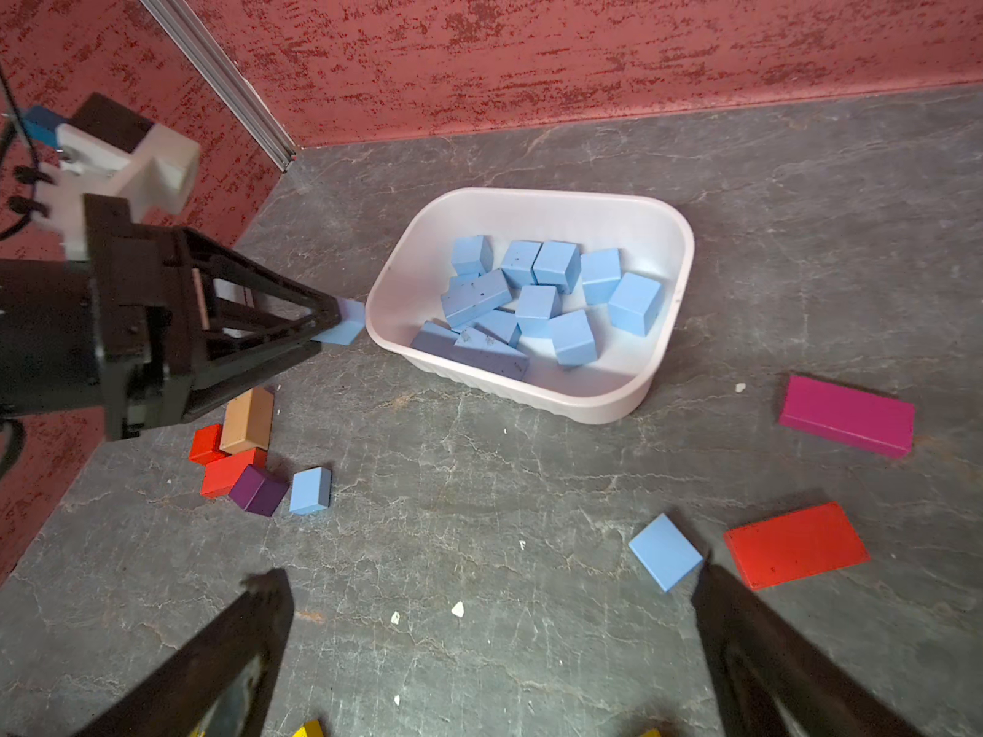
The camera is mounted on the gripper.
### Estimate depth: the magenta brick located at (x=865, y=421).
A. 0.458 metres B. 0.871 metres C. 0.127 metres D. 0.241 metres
D

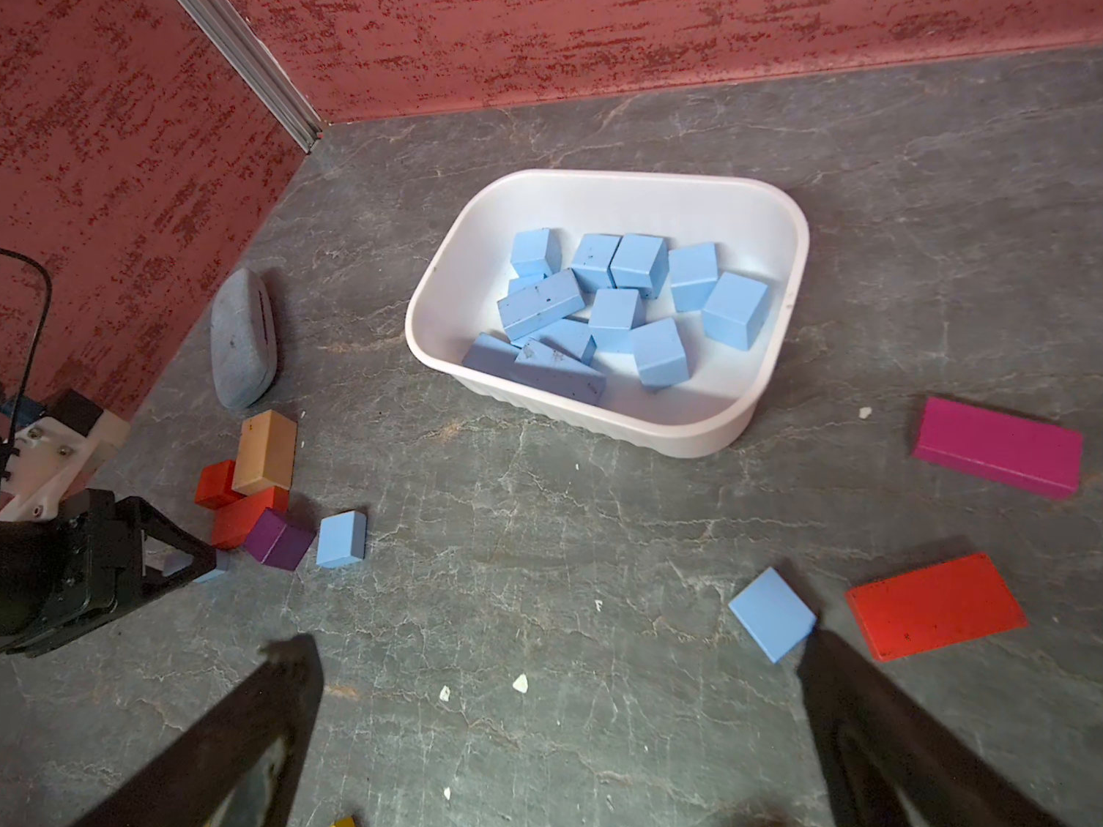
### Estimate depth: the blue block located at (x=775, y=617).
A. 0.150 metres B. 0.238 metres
B

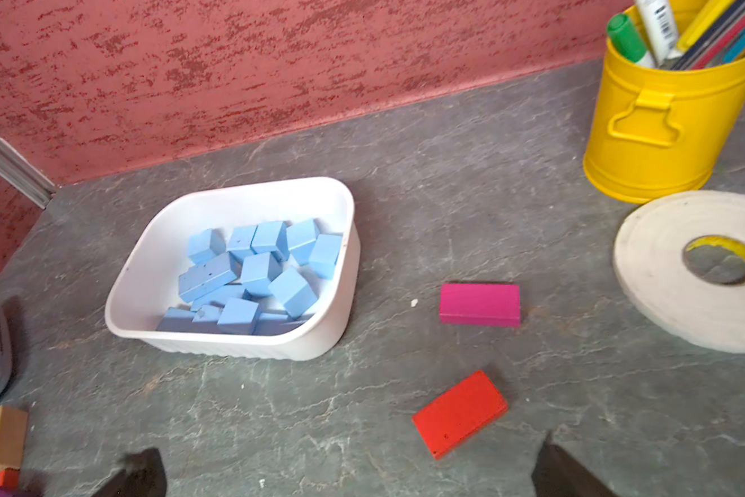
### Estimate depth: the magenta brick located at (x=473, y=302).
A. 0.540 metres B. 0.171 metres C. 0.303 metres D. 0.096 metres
C

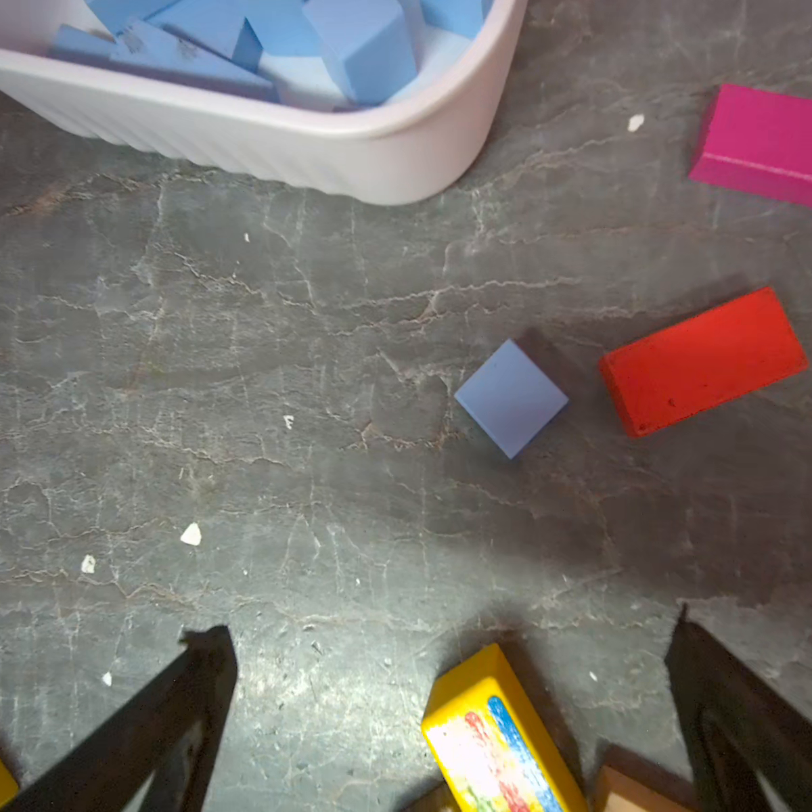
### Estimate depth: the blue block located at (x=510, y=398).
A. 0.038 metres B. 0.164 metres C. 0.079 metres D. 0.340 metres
B

